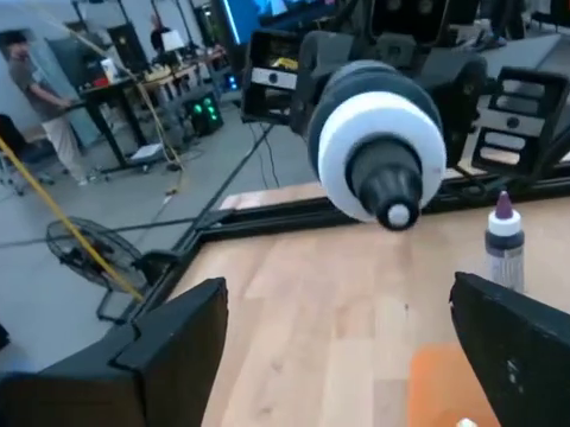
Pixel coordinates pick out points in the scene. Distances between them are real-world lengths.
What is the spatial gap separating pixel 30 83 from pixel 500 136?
13.253 feet

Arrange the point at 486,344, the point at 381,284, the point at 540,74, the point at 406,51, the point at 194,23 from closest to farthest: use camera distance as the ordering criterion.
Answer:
the point at 486,344 → the point at 540,74 → the point at 406,51 → the point at 381,284 → the point at 194,23

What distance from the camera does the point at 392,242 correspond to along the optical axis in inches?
21.04

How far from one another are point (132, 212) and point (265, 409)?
2.849m

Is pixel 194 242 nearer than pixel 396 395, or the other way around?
pixel 396 395

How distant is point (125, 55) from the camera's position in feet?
11.800

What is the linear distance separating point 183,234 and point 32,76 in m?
2.136

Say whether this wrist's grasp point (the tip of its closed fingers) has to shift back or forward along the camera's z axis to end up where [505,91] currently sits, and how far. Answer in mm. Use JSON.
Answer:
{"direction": "forward", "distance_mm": 83}

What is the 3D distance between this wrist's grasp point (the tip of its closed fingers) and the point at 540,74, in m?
0.162

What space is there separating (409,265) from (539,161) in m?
0.294

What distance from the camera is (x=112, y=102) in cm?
356.2

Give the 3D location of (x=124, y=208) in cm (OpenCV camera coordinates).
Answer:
(-127.3, -4.2, 310.1)

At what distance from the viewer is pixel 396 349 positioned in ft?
1.238

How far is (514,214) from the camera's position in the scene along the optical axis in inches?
14.02

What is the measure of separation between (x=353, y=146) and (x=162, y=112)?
12.783ft

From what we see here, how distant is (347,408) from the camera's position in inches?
13.27

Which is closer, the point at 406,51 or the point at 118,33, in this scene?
the point at 406,51

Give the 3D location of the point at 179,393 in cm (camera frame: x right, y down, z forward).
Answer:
(-2.0, 3.5, 7.4)

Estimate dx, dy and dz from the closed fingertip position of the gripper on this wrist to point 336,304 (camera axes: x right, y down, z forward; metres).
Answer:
(0.047, 0.088, 0.348)

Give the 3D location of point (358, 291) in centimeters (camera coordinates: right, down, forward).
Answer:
(8.9, 9.5, 46.5)

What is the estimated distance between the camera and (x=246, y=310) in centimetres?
49.1

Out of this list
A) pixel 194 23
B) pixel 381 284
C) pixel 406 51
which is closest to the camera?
pixel 406 51

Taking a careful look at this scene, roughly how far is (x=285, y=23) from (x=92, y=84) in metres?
2.946

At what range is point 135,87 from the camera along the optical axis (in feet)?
11.307

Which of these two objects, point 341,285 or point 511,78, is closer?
point 511,78

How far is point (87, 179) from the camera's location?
3.956m

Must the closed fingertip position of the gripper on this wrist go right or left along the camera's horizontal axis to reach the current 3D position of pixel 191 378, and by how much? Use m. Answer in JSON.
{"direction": "left", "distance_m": 0.034}
